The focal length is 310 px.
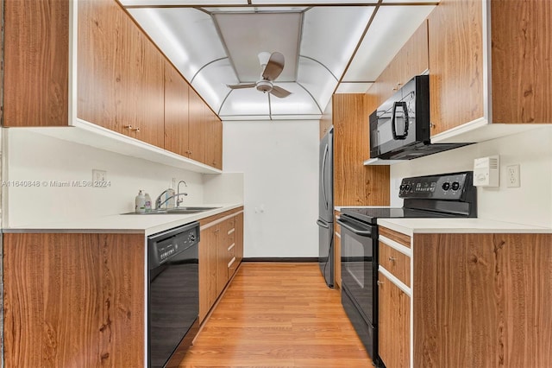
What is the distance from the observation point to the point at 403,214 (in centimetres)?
216

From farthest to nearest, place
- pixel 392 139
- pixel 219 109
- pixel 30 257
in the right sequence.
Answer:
pixel 219 109 > pixel 392 139 > pixel 30 257

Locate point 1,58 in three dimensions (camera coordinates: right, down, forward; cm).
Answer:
(-122, -56, 139)

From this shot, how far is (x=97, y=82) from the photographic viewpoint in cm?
154

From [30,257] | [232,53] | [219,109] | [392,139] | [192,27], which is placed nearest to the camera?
[30,257]

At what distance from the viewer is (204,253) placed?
2486mm

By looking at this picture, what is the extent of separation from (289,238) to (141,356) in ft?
10.8

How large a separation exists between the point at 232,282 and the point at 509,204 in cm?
286

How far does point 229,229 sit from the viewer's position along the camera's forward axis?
3.57 m

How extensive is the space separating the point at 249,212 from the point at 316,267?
1.24 m

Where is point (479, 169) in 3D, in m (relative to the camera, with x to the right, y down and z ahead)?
(1.18, -0.08, 1.82)

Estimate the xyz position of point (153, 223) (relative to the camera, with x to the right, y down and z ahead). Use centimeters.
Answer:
(-63, 20, 161)

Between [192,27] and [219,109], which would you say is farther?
[219,109]

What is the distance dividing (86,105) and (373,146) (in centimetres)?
216

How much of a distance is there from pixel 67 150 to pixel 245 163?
2968 millimetres

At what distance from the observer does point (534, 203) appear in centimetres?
150

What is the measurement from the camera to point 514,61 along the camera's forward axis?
133 centimetres

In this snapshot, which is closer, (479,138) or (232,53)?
(479,138)

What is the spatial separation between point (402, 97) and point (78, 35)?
73.6 inches

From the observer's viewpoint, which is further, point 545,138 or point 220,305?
point 220,305

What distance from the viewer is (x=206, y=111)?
3693 millimetres

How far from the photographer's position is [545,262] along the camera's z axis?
138cm

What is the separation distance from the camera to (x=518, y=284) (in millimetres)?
1393
